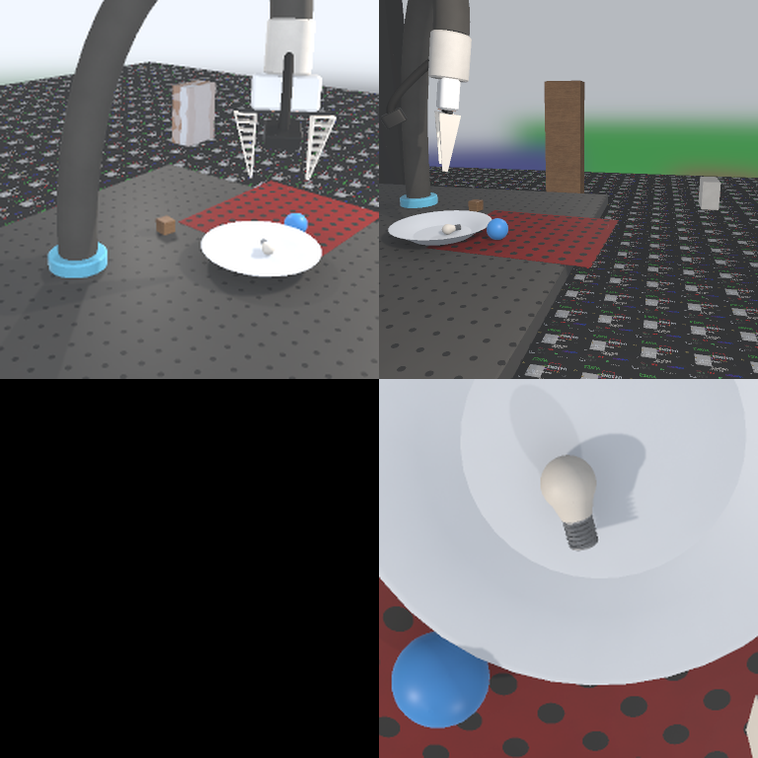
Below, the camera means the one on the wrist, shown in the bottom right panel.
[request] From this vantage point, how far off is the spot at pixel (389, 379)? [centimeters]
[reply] 18.7 centimeters
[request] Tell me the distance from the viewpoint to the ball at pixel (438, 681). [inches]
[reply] 8.6 inches
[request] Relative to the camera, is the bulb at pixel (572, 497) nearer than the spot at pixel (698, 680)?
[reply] yes
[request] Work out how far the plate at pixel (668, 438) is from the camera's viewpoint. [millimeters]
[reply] 207 millimeters
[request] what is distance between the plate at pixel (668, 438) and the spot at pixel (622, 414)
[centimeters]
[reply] 2.0 centimeters
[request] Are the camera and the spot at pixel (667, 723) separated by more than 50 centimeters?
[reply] no
